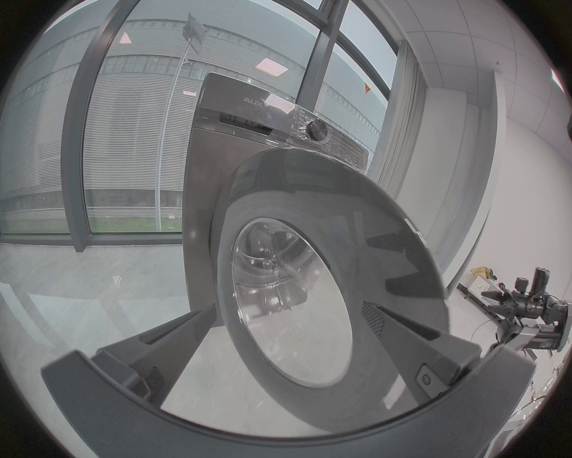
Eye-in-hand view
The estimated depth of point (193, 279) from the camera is 40.0 centimetres.
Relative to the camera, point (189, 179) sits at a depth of 28.7 centimetres.
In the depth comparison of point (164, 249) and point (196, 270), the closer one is point (196, 270).
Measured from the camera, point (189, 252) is 36.0 centimetres away.
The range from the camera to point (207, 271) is 41.2 centimetres.
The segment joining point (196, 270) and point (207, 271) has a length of 3.3 centimetres.
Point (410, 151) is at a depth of 175.9 centimetres.
